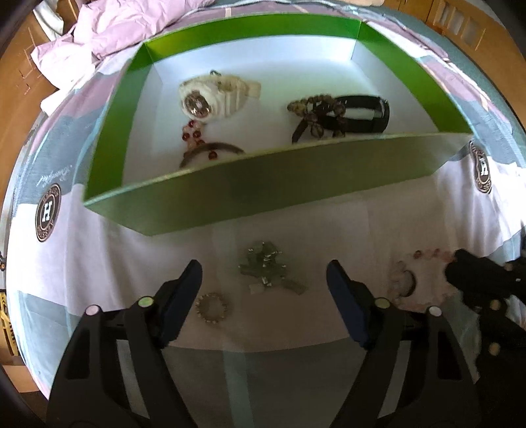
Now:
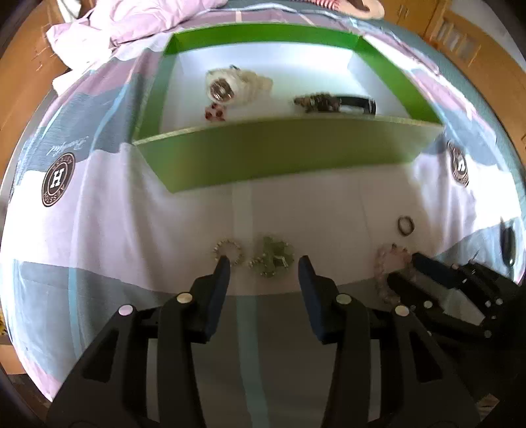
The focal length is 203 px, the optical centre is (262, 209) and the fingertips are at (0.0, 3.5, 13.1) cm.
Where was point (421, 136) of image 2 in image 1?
[445, 146]
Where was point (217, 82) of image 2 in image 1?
[191, 95]
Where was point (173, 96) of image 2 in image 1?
[147, 114]
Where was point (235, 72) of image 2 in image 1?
[215, 79]
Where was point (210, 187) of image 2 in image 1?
[193, 229]
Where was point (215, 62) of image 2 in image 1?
[195, 68]
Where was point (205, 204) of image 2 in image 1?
[185, 251]
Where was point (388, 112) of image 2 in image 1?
[404, 115]
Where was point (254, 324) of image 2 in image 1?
[245, 377]
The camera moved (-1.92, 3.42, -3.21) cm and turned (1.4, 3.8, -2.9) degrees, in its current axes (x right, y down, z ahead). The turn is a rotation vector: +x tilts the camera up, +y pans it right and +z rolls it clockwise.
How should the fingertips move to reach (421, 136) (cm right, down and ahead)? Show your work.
In image 1: (445, 146)
Lens distortion: too large to triangulate
Estimated depth: about 14.4 cm
Right of the camera: about 15.7 cm
Down from the camera: about -7.2 cm
From the fingertips = (right, down, depth) - fingertips = (15.7, -7.2, 14.4) - (0.0, 3.5, 13.1) = (15.7, -10.7, 1.3) cm
Between the fingers? no
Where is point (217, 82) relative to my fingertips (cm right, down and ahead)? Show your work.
In image 1: (191, 95)
Lens distortion: large, but it has little effect on this depth
Corrected for the turn = (191, 95) rotated by (-1.4, -3.8, 2.9) degrees = (182, 95)
Parallax in x = 182 - 217 = -35 px
Pixels from centre = 182 - 262 = -80 px
Depth = (focal length * move right - pixels from centre * move ahead) / parallax = (203 * (-1.92) - (-80) * (-3.21)) / (-35) = (-389.76 - 256.8) / (-35) = -646.56 / (-35) = 18.5 cm
Right of the camera: about -5.0 cm
Down from the camera: about -13.8 cm
From the fingertips = (right, down, depth) - fingertips = (-5.0, -13.8, 18.5) - (0.0, 3.5, 13.1) = (-5.0, -17.3, 5.4) cm
Between the fingers? no
